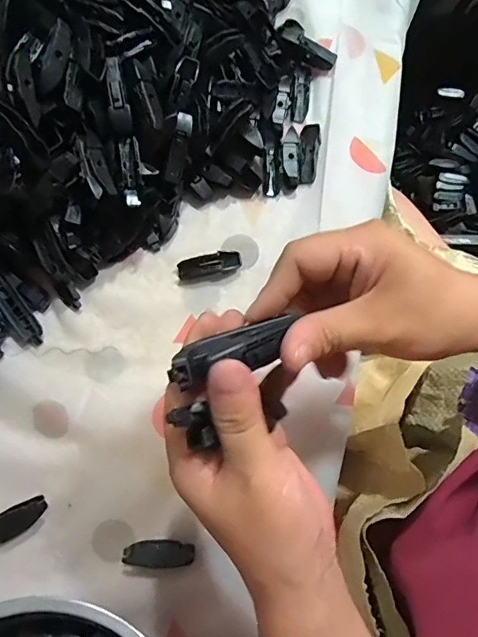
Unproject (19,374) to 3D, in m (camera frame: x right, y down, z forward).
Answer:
(-0.177, 0.045, 0.363)

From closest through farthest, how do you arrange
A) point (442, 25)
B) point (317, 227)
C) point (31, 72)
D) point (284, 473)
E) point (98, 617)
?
point (284, 473), point (98, 617), point (31, 72), point (317, 227), point (442, 25)

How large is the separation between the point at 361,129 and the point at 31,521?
418 millimetres

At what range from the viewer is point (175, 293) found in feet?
1.250

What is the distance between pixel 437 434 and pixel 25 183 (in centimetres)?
38.2

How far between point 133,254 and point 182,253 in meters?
0.042

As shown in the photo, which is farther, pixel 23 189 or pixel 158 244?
pixel 158 244

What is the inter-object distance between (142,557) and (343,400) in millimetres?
190

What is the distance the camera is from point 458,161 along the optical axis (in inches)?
30.90

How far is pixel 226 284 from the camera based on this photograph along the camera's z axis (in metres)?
0.382

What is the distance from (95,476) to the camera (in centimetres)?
34.7

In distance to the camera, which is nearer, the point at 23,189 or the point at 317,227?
the point at 23,189

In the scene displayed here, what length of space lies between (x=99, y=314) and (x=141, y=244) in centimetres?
6.9

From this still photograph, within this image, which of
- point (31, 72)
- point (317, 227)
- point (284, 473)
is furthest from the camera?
point (317, 227)

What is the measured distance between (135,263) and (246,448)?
24.5 centimetres

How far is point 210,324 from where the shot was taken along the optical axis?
21.7 cm

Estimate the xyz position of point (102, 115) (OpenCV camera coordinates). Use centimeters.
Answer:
(-10.2, -15.2, 33.8)

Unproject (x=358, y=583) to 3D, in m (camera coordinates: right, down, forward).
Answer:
(0.076, 0.168, 0.286)

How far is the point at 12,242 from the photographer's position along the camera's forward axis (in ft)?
1.162

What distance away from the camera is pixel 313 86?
1.332 feet

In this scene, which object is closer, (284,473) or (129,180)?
(284,473)

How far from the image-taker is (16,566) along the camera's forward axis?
1.098 ft

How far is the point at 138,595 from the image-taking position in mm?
324
